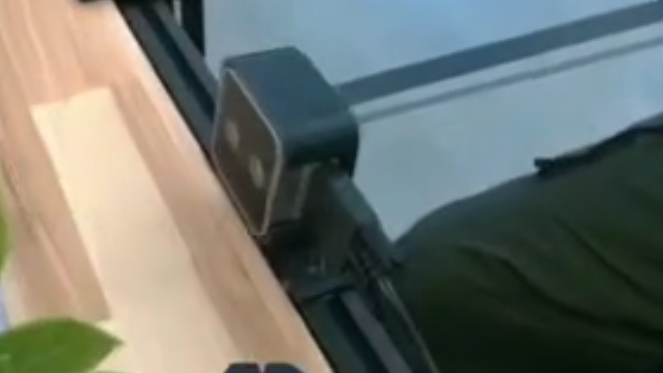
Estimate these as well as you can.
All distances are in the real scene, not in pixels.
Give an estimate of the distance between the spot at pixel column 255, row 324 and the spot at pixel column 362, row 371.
The distance is about 3.6 cm.
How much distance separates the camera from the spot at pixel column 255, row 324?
It's roughly 23.7 cm from the lens.
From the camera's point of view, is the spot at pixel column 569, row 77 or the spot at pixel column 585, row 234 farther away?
the spot at pixel column 569, row 77
